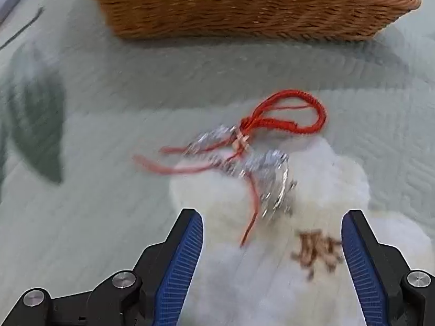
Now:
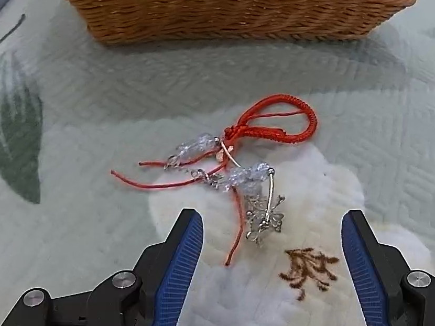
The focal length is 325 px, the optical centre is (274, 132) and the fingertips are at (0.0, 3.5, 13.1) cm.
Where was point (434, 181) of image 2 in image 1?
out of view
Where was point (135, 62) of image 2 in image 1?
[153, 56]
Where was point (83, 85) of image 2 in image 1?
[104, 75]
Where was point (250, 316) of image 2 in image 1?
[263, 293]
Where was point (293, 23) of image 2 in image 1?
[304, 24]
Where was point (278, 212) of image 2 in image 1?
[290, 196]
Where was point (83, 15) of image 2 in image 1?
[104, 9]
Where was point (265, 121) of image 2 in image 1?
[277, 113]
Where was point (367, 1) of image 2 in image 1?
[374, 4]
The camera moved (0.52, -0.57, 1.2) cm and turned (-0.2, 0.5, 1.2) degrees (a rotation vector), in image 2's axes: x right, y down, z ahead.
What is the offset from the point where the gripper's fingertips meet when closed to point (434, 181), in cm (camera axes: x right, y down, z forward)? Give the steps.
Match in image 1: out of view, so can't triangulate
Depth by eye: about 19.2 cm
Right of the camera: about 10.4 cm
Down from the camera: about 3.2 cm
Offset = (right, down, depth) - fingertips = (10.4, 3.2, 19.2) - (0.0, 3.5, 13.1) = (10.4, -0.3, 6.1) cm
If I closed now, would that point be between the fingertips? no
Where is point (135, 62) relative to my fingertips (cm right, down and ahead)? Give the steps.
Match in image 1: (153, 56)
Lens distortion: too large to triangulate
Depth by eye: about 19.9 cm
Right of the camera: about -9.3 cm
Down from the camera: about -4.7 cm
Offset = (right, down, depth) - fingertips = (-9.3, -4.7, 19.9) - (0.0, 3.5, 13.1) = (-9.3, -8.2, 6.8) cm
If I closed now, would that point be between the fingertips? no
